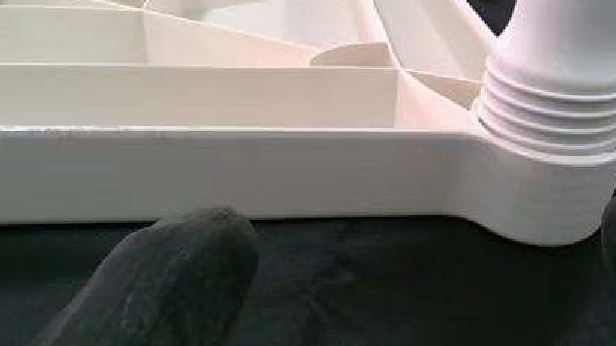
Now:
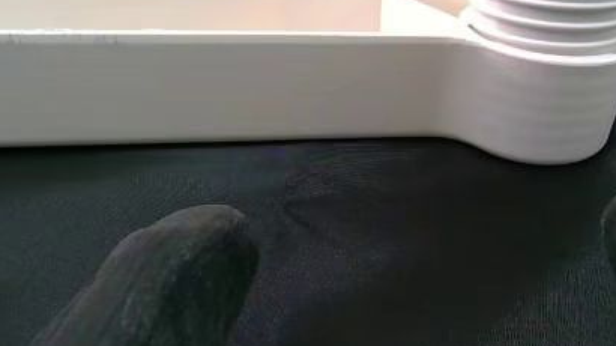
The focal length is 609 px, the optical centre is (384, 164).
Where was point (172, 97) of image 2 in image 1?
[209, 183]
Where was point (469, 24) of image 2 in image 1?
[479, 118]
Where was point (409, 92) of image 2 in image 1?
[423, 180]
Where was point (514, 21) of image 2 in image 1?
[521, 124]
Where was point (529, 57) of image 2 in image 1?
[533, 157]
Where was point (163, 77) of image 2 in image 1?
[202, 167]
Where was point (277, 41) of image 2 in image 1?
[307, 138]
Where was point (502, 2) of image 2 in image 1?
[511, 106]
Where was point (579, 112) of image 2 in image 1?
[577, 204]
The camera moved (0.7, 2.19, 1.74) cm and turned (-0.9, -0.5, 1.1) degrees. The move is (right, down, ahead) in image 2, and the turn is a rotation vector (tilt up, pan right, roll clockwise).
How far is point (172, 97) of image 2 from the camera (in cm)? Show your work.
Match in image 1: (209, 183)
Lens distortion: small
Corrected for the turn = (209, 183) rotated by (0.9, 0.5, -1.1) degrees = (215, 177)
Parallax in y = 177 − 97 = 80 px
Pixels from centre = 177 − 164 = 13 px
Depth = (focal length × move down − pixels from centre × move ahead) / parallax = (609 × 2.19 − 13 × 1.74) / 80 = (1333.71 − 22.62) / 80 = 1311.09 / 80 = 16.4 cm
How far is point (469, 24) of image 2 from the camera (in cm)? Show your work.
Match in image 1: (479, 118)
Lens distortion: small
Corrected for the turn = (479, 118) rotated by (0.9, 0.5, -1.1) degrees = (484, 106)
Parallax in y = 106 − 24 = 82 px
Pixels from centre = 106 − 164 = -58 px
Depth = (focal length × move down − pixels from centre × move ahead) / parallax = (609 × 2.19 − (-58) × 1.74) / 82 = (1333.71 − (-100.92)) / 82 = 1434.63 / 82 = 17.5 cm
